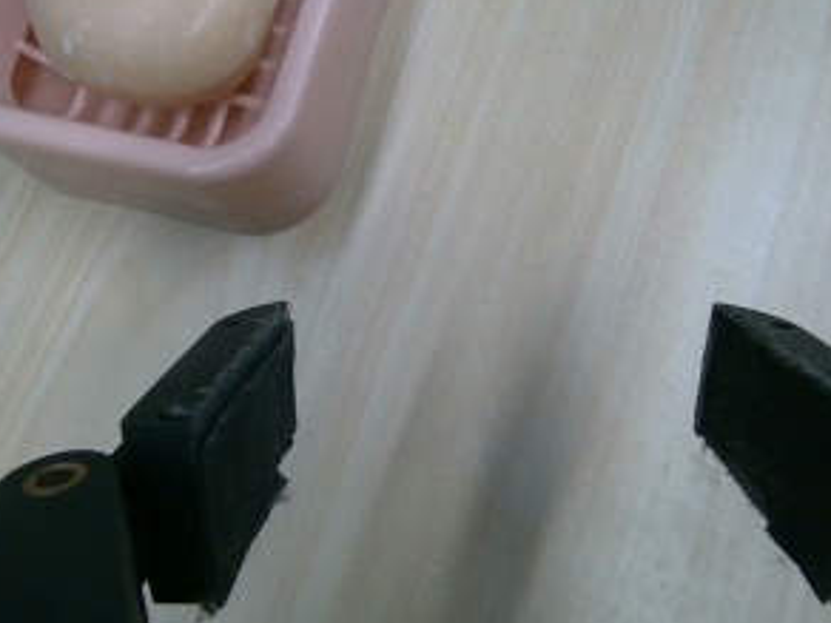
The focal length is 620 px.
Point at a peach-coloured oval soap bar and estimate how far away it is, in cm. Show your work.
Position in the image: (149, 27)
Edge pixels: (35, 34), (266, 34)
Size in the image = 266 − 35 = 231 px
True size ≈ 4.8 cm
Depth = focal length × true size ÷ size in the image = 620 × 4.8 ÷ 231 = 12.9 cm
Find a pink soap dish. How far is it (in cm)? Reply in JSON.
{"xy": [229, 163], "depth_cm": 12.7}
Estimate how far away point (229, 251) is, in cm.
15.6
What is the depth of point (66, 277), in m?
0.156
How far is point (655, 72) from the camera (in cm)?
16.2
